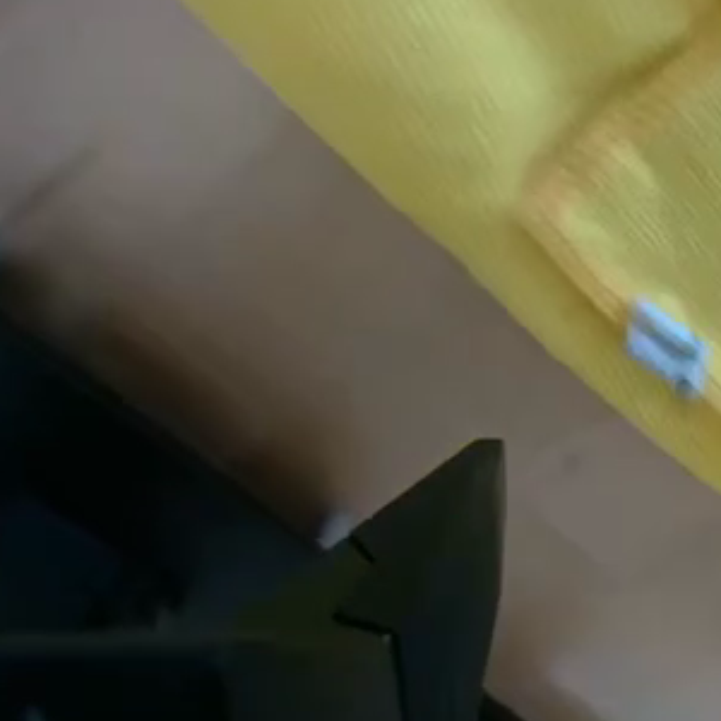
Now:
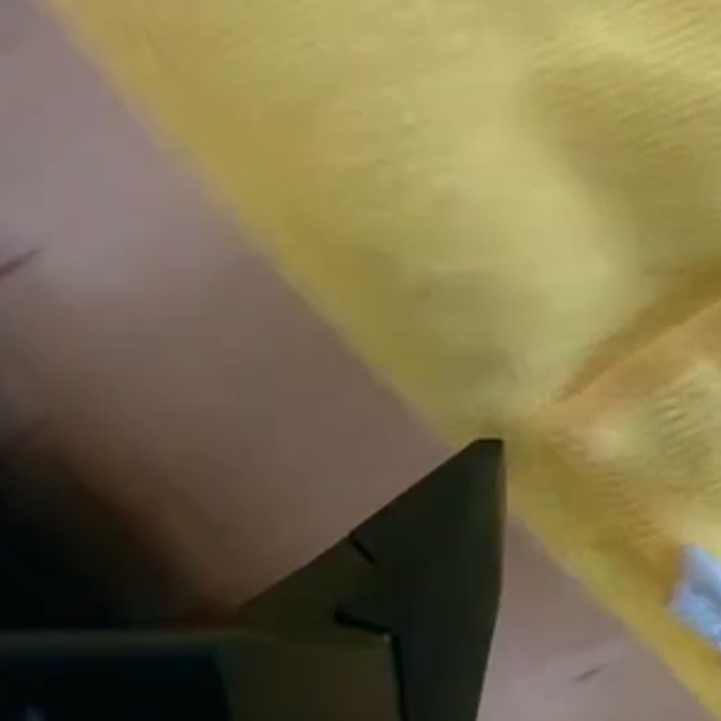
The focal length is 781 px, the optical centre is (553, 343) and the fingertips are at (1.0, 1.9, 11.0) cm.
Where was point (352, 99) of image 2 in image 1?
out of view
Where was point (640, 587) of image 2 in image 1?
[601, 343]
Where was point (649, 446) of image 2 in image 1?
[597, 219]
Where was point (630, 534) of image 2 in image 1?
[591, 296]
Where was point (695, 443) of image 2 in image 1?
[631, 213]
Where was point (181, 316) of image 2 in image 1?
[218, 195]
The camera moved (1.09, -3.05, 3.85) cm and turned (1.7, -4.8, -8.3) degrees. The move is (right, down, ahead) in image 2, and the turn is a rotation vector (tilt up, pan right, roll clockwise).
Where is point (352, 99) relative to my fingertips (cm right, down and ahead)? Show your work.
In image 1: out of view, so can't triangulate
Depth ≈ 11.0 cm
Right of the camera = (x − centre x) × depth / focal length = (352 − 553) × 11.0 / 781 = -2.8 cm
Down from the camera = (y − centre y) × depth / focal length = (99 − 343) × 11.0 / 781 = -3.4 cm
Offset = (right, down, depth) − fingertips = (-2.8, -3.4, 11.0) − (1.0, 1.9, 11.0) = (-3.8, -5.3, 0.0) cm
Would closing now pinch that exact spot? no
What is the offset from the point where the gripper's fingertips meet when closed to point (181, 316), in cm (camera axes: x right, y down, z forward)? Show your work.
In image 1: (218, 195)
Lens distortion: small
Without the rotation = (218, 195) rotated by (-1.7, 4.8, 8.3) degrees = (316, 182)
Disparity in x = 316 − 181 = 135 px
Pixels from centre = 316 − 553 = -237 px
Depth = (focal length × move right − pixels from centre × move ahead) / disparity = (781 × 1.09 − (-237) × 3.85) / 135 = (851.29 − (-912.45)) / 135 = 1763.74 / 135 = 13.1 cm
Right of the camera = (x − centre x) × depth / focal length = (181 − 553) × 13.1 / 781 = -6.2 cm
Down from the camera = (y − centre y) × depth / focal length = (316 − 343) × 13.1 / 781 = -0.5 cm
Offset = (right, down, depth) − fingertips = (-6.2, -0.5, 13.1) − (1.0, 1.9, 11.0) = (-7.2, -2.4, 2.1) cm
Would closing now pinch that exact spot? no
